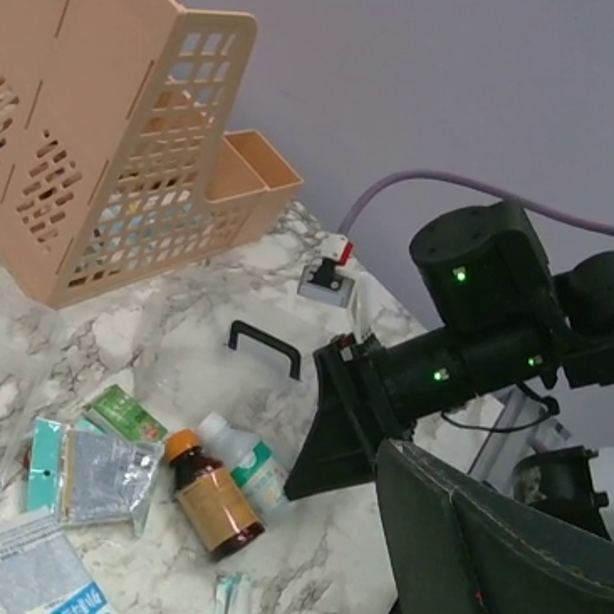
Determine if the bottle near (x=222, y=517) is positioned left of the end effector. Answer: no
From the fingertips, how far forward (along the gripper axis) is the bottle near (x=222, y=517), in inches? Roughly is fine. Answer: ~6 inches
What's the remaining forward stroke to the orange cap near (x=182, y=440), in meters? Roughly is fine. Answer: ~0.20 meters
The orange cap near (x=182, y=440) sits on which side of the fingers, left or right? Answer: left
